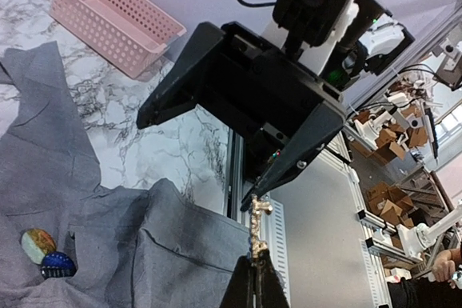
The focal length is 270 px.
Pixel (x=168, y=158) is 0.0 cm above the tabletop.
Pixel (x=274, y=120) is 27.5 cm above the tabletop.
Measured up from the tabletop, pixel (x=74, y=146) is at 2.0 cm.
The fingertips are 28.3 cm off the tabletop.
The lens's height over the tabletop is 35.9 cm.
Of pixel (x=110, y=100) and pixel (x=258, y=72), pixel (x=258, y=72) is higher.
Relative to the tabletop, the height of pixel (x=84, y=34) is 2.0 cm.
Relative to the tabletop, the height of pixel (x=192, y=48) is 28.7 cm.
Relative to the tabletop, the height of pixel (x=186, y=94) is 25.1 cm.
